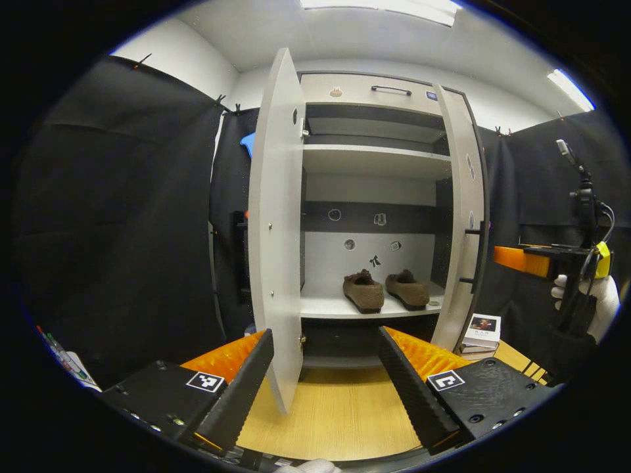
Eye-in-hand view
I'm checking: the spot at pixel column 177, row 175 further than 40 centimeters from the camera?

Yes.

Could you tell me how far apart the spot at pixel column 208, row 380 and the spot at pixel column 413, row 270 really are, in cm?

78.8

Where along the depth axis is the spot at pixel column 208, row 380, counting from the camera, in cm?

6.5

The spot at pixel column 177, row 175 and the spot at pixel column 186, row 338: distance, in cm?

87.6

